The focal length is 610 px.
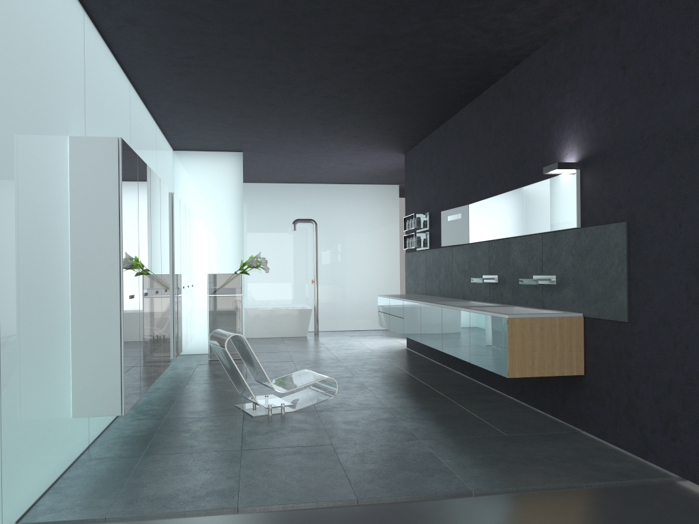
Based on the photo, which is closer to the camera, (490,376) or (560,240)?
(560,240)

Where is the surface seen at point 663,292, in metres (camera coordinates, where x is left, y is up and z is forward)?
(-2.30, -0.13, 4.42)

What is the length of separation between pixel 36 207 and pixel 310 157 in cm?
836

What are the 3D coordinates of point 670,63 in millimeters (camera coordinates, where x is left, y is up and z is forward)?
(-2295, 1516, 4324)

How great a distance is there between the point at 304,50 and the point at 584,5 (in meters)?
2.70

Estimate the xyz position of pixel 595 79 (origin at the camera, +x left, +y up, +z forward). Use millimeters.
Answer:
(-2141, 1704, 5266)

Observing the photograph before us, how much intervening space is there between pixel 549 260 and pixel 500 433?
1.81m

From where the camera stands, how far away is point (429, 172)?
1018 centimetres

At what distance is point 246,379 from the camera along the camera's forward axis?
848cm

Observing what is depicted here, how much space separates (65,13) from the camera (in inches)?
186

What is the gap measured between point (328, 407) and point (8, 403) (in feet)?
11.9

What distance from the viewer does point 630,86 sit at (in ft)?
15.7

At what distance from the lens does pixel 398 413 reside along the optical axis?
6.34 meters

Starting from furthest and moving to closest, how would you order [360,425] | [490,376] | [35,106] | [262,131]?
[262,131] > [490,376] > [360,425] > [35,106]

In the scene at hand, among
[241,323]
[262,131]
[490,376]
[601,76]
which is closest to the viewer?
[601,76]

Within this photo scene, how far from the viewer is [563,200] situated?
18.9 ft

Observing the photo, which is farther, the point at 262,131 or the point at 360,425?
the point at 262,131

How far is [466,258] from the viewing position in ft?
27.6

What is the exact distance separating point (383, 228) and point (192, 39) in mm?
10089

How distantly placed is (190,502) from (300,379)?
9.45ft

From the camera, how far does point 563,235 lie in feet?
19.0

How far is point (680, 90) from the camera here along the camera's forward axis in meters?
4.22

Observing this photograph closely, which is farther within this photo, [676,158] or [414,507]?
[676,158]
